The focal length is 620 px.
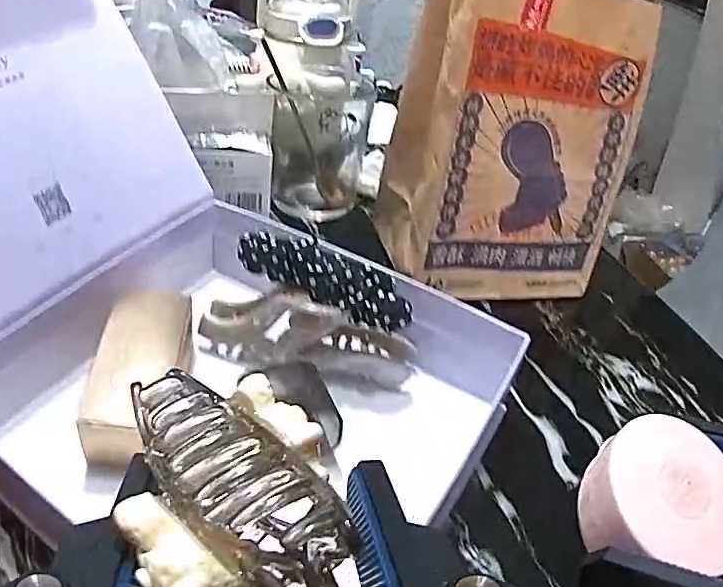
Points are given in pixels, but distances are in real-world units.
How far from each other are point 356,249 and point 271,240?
0.523 feet

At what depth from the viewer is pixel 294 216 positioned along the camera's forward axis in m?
0.501

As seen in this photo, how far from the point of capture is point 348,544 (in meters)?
0.097

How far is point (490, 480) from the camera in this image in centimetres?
31.9

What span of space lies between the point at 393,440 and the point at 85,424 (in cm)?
16.1

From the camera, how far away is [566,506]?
1.018ft

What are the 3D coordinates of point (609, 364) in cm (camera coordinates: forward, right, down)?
(41.1, 17.8, 4.8)

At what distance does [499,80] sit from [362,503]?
0.988 ft

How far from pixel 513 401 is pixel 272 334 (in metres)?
0.154

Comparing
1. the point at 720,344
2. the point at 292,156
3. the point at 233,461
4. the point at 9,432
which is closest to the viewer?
the point at 233,461

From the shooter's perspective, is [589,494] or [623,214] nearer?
[589,494]

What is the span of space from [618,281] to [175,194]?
0.368 metres

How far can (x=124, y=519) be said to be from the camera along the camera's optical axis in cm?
8.5

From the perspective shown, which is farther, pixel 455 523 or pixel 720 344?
pixel 720 344

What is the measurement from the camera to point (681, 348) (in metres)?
0.441

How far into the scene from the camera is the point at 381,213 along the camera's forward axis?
0.466 meters

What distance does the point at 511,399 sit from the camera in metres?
0.371

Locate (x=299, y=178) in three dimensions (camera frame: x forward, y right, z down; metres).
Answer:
(0.497, -0.049, -0.094)

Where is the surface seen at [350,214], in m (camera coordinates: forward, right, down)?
(0.520, -0.009, -0.067)

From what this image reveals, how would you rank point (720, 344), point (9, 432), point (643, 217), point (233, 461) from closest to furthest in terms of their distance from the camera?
point (233, 461) → point (9, 432) → point (720, 344) → point (643, 217)

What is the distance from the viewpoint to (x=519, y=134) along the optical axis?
14.67 inches

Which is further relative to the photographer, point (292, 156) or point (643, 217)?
point (643, 217)

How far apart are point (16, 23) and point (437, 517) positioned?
34.7 centimetres
